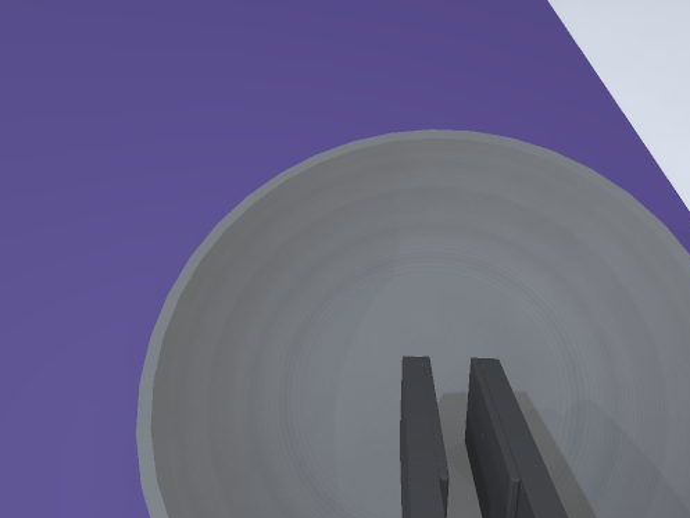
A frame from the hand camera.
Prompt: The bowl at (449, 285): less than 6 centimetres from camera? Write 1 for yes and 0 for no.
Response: 0

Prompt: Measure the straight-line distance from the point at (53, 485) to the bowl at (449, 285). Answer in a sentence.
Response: The vector from the point at (53, 485) to the bowl at (449, 285) has a length of 11.2 centimetres.

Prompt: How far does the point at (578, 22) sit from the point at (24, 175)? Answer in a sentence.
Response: The segment joining the point at (24, 175) and the point at (578, 22) has a length of 21.0 centimetres.

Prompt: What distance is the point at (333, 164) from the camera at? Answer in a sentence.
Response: The point at (333, 164) sits 13.2 centimetres from the camera.

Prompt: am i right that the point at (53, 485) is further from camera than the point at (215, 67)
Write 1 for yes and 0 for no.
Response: 0

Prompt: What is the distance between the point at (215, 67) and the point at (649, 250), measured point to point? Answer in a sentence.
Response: As the crow flies, the point at (215, 67) to the point at (649, 250) is 17.0 centimetres.

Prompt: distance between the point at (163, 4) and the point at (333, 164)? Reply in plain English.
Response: Straight-line distance, the point at (163, 4) to the point at (333, 164): 15.6 centimetres.

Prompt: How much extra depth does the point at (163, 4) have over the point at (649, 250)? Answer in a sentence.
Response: Behind the point at (649, 250), at a greater camera distance, sits the point at (163, 4), by 12.8 centimetres.

